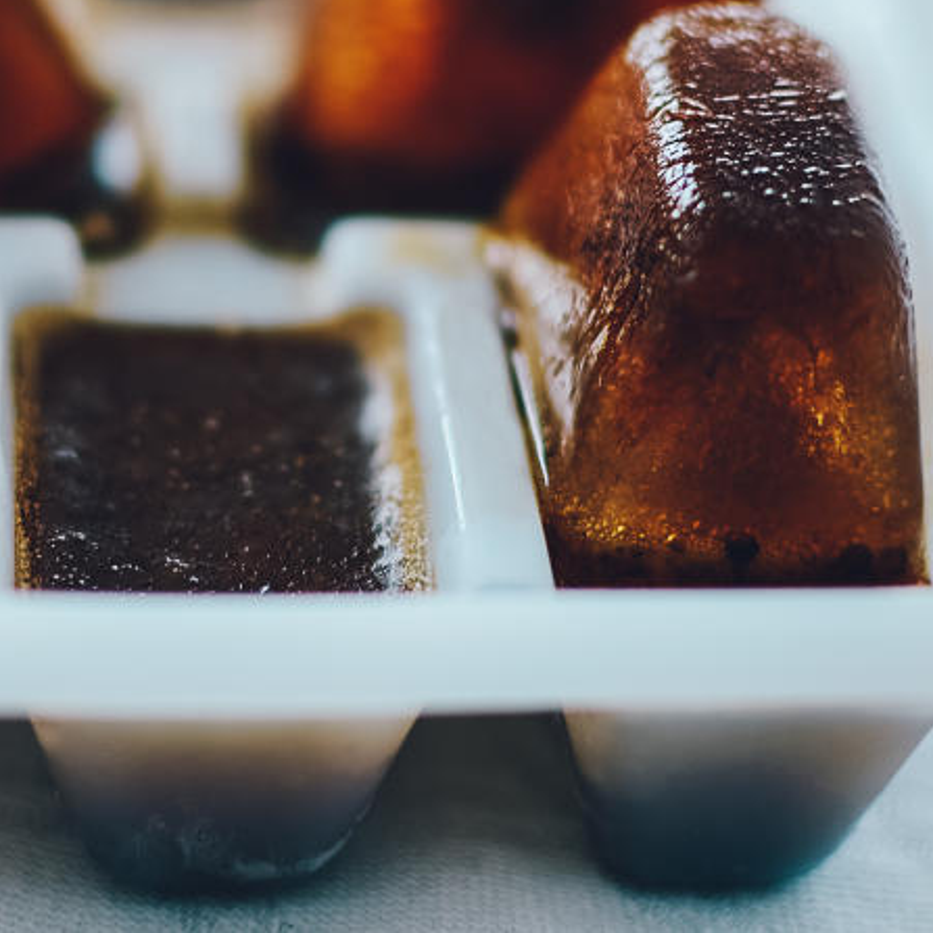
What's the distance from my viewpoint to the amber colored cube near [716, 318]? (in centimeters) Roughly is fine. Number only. 16
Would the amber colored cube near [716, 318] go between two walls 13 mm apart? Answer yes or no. no
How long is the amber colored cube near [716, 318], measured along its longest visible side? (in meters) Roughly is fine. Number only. 0.04
